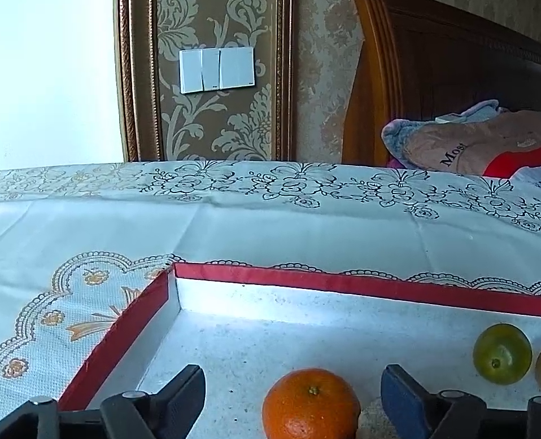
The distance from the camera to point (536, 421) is 0.070 m.
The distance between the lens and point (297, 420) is 0.156 m.
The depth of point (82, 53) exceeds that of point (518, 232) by 0.321 m.
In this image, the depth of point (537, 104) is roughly 1.843 m.
